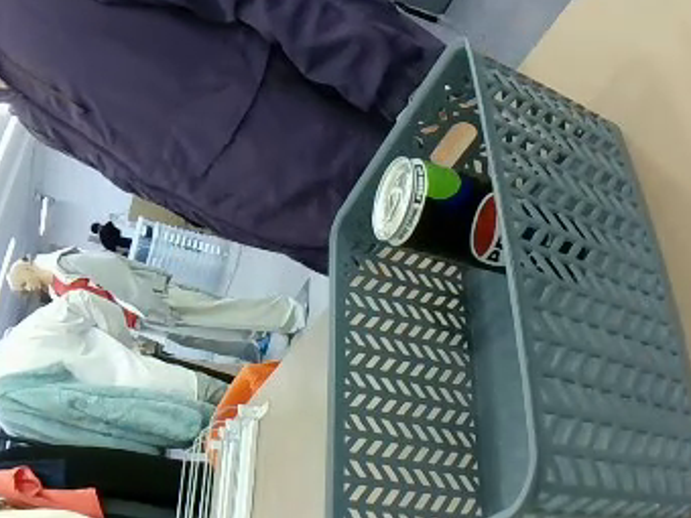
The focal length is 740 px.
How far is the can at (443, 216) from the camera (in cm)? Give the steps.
Physical size ~ 6.4 cm
Edges: (434, 254), (455, 171)
Apparent size = sqrt((455 - 434)**2 + (254 - 171)**2) = 86 px
Depth = focal length * physical size / apparent size = 740 * 6.4 / 86 = 55.1 cm
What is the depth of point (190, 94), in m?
0.75
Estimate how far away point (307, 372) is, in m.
1.03
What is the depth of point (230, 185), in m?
0.81
